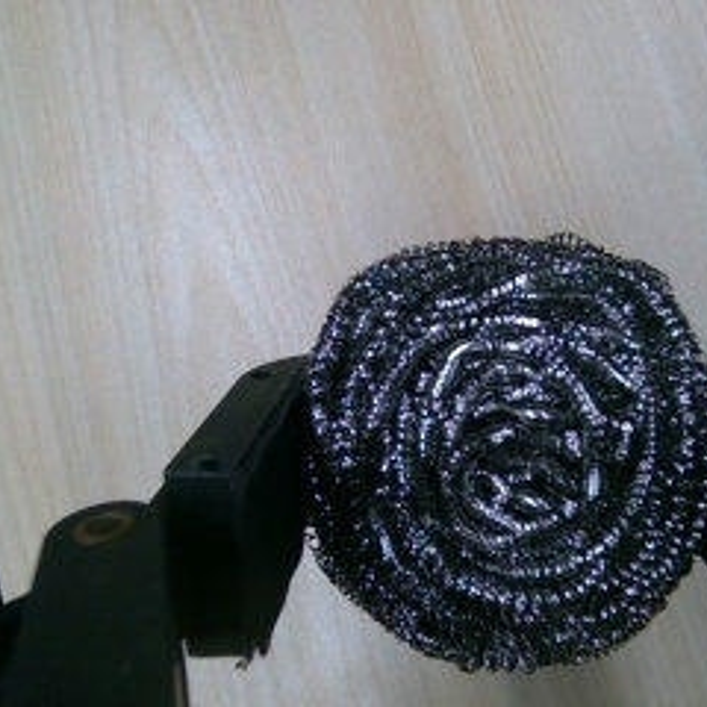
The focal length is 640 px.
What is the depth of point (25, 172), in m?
0.162
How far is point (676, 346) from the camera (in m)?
0.074
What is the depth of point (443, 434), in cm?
7.1
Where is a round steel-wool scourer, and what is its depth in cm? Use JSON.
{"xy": [514, 463], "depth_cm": 7.1}
